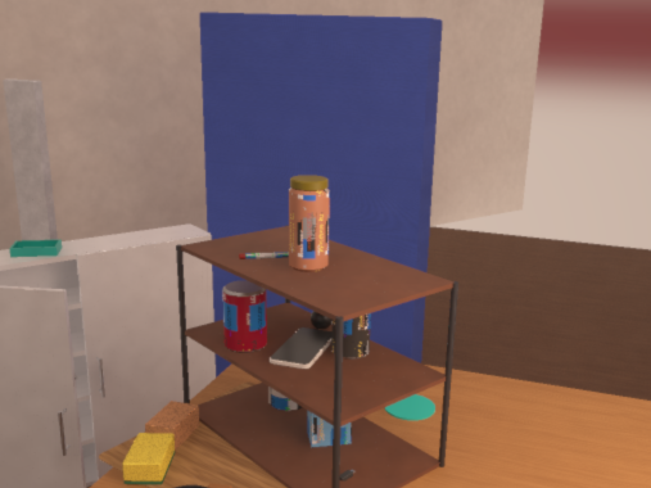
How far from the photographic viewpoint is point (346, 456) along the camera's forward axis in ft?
3.99

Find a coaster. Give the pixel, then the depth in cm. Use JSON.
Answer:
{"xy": [412, 409], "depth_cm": 138.6}

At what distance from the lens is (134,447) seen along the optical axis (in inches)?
46.64

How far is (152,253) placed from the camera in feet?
7.54

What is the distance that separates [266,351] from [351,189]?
146.0 centimetres

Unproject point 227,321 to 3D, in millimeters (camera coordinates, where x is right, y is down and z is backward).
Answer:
(-166, 133, -1227)

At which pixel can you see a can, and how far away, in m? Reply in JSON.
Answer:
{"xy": [244, 316], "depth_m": 1.213}

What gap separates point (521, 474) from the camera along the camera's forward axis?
118.1 centimetres

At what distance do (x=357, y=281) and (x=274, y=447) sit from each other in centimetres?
35.4

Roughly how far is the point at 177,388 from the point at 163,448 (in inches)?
51.90

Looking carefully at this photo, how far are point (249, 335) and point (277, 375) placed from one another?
0.10 m

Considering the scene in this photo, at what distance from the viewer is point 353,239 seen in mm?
2685

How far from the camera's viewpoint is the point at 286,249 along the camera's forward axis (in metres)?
1.27

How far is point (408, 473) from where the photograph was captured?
3.836 ft

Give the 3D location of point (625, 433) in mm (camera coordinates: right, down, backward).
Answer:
(565, 356, -1309)

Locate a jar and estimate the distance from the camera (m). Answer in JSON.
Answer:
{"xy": [308, 222], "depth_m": 1.124}

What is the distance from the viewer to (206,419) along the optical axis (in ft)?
4.38
